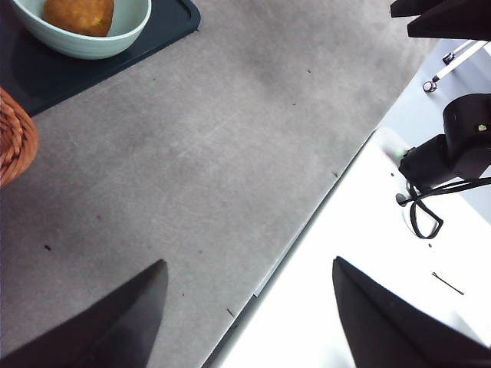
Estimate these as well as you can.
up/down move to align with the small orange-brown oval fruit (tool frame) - 10.1 centimetres up
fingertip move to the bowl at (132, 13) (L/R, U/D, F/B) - 11.9 centimetres to the left, 10.9 centimetres up and 28.1 centimetres forward
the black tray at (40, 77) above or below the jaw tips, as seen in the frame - above
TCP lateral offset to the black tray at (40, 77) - 19.1 centimetres to the left
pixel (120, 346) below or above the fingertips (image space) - below
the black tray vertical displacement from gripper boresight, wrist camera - 5.1 centimetres up
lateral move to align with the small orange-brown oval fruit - 15.0 centimetres to the left
